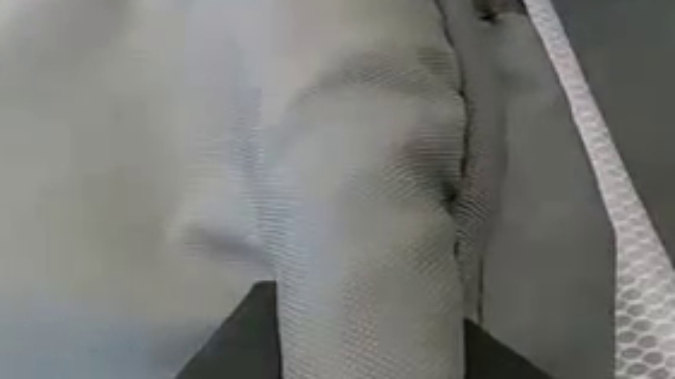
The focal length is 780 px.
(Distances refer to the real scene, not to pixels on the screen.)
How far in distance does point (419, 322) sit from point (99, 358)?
0.067 metres

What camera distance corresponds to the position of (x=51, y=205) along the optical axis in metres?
0.142

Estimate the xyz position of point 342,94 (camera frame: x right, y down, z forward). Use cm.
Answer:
(0.0, -1.2, 10.0)

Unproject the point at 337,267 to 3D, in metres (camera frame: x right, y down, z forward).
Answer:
(0.000, 0.008, 0.083)

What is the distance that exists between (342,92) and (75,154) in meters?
0.068

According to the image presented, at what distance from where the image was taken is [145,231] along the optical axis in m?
0.131

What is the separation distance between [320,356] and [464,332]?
20 millimetres

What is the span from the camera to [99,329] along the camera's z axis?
0.127 m

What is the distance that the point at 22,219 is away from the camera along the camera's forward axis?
142 millimetres

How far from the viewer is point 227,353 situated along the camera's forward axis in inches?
3.17

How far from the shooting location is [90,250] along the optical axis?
0.439 feet

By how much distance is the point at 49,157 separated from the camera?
0.149 metres

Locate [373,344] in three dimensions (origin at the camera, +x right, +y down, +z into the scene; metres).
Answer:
(0.003, 0.015, 0.078)

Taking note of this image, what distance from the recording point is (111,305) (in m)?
0.127

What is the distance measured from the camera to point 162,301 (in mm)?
124
